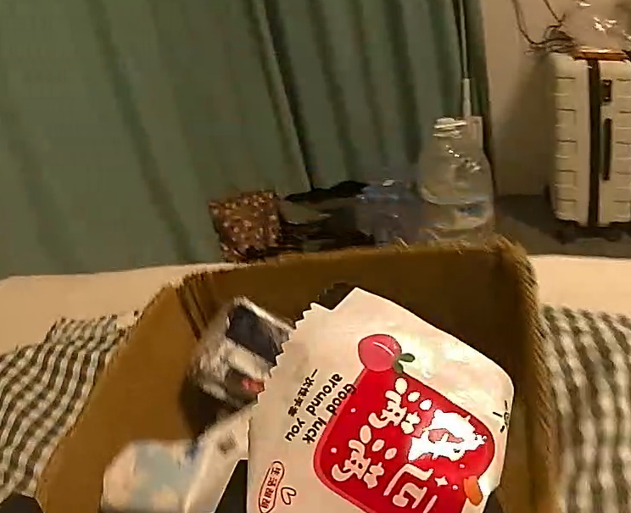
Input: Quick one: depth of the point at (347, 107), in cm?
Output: Roughly 217.7 centimetres
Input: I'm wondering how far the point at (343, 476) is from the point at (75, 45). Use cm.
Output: Roughly 142.0 centimetres
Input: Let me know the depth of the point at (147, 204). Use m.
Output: Roughly 1.498 metres
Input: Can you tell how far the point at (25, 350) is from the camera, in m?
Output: Roughly 0.547 metres
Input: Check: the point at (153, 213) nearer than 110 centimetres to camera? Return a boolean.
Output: False
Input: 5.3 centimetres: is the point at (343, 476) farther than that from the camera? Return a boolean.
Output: True
